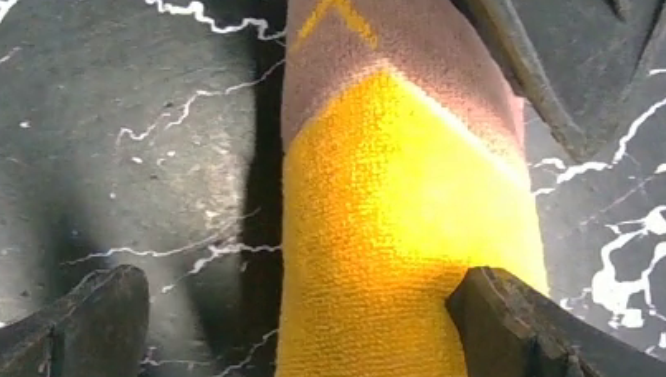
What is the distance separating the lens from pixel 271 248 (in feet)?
0.671

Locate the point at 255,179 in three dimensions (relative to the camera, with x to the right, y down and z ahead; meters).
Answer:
(-0.022, -0.003, 0.204)

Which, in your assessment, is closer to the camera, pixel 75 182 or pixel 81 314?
pixel 81 314

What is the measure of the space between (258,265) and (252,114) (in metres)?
0.043

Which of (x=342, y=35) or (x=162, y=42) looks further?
(x=162, y=42)

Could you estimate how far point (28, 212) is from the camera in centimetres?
18.6

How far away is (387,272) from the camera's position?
144 mm

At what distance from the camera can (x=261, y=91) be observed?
205mm

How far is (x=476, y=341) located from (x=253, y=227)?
0.087m

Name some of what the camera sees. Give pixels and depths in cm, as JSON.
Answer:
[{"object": "orange-yellow towel", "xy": [394, 190], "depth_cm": 14.6}]

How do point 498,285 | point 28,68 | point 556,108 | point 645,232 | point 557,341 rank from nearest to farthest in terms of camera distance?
point 557,341 → point 498,285 → point 556,108 → point 28,68 → point 645,232

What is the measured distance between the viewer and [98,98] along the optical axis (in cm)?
19.2

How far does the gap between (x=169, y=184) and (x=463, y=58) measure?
88 mm

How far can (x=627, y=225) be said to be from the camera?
24.1cm

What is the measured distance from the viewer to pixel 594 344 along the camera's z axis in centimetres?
9.7

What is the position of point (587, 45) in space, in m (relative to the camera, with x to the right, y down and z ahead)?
(0.051, -0.029, 0.144)

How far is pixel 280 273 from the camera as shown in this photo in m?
0.205

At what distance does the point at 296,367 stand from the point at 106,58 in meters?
0.099
